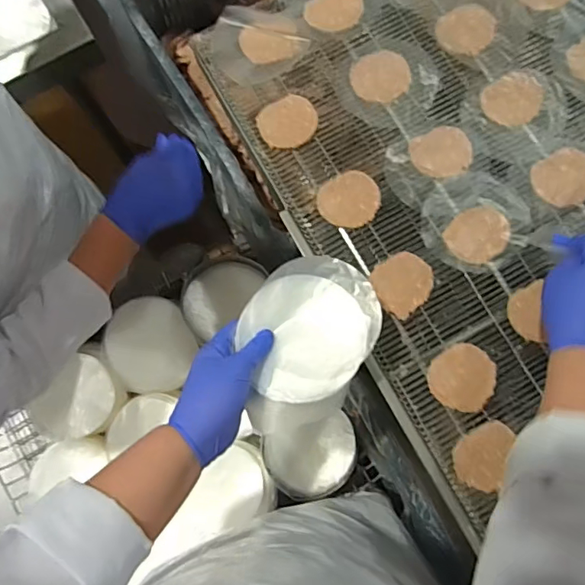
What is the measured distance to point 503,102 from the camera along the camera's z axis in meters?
0.632

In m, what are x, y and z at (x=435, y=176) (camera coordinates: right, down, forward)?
(0.170, -0.137, 0.617)

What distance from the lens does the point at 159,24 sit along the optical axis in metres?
0.921

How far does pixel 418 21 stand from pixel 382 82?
0.098 meters

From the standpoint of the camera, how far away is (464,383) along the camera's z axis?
565 millimetres

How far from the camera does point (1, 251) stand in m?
0.513

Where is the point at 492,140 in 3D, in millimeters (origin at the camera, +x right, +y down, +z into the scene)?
(242, -183, 629)

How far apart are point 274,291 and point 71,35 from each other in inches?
23.05

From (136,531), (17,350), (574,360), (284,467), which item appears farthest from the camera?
(284,467)

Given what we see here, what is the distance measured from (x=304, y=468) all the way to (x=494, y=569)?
0.394m

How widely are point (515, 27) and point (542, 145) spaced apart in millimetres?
158

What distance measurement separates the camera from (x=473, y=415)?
1.848 feet

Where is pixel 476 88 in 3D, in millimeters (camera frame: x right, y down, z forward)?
(226, -250, 638)

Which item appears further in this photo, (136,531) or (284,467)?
(284,467)

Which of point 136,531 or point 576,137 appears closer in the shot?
point 136,531

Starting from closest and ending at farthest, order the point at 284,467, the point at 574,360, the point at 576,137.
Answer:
the point at 574,360 → the point at 576,137 → the point at 284,467

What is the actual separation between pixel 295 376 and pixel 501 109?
0.416 meters

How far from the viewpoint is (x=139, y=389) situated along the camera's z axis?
80.9 cm

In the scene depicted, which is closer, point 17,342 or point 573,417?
point 573,417

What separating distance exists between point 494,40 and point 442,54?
67 mm

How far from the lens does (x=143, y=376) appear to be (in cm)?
81.4

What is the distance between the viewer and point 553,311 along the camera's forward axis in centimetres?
47.3

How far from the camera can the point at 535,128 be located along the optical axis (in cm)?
62.8
